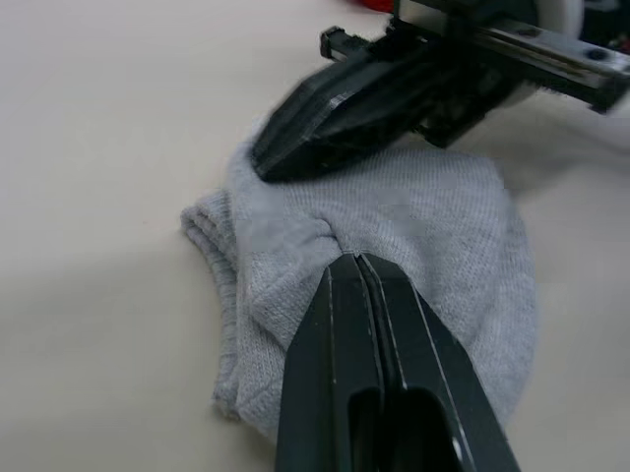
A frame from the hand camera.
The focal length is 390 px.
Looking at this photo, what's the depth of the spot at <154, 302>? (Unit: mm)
102mm
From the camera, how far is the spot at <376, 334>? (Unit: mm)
66mm
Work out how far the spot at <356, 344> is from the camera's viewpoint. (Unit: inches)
2.5in
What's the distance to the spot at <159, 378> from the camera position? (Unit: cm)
8.9cm
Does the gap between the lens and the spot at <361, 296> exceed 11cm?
no
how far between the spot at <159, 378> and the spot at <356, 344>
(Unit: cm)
5.3cm
